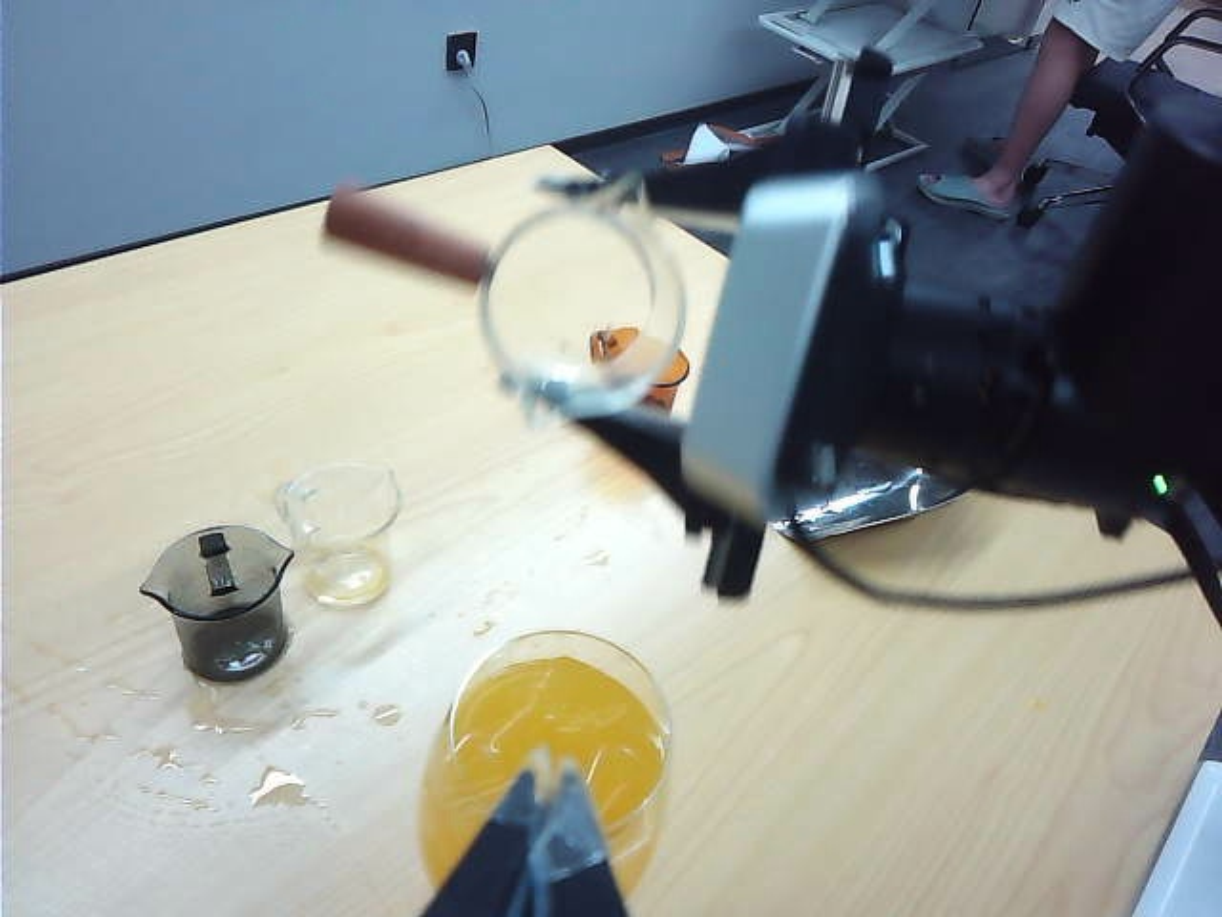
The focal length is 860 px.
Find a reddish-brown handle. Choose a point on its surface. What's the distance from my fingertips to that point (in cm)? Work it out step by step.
Where the fingertips would meet: at (542, 808), depth ≈ 9.5 cm
Reddish-brown handle: at (363, 220), depth ≈ 24.2 cm
Ahead = object depth − fingertip depth = 24.2 − 9.5 = 14.7 cm
Right of the fingertips ≈ -6.4 cm
Down from the fingertips ≈ -10.5 cm
Total distance = √(ahead² + right² + down²) = √(14.7² + (-6.4)² + (-10.5)²) = 19.2 cm
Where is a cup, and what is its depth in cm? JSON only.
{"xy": [337, 511], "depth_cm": 54.8}
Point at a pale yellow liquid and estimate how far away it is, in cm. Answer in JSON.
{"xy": [558, 705], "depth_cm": 27.5}
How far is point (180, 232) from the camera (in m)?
1.998
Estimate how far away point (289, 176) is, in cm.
212.3
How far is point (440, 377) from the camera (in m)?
0.660
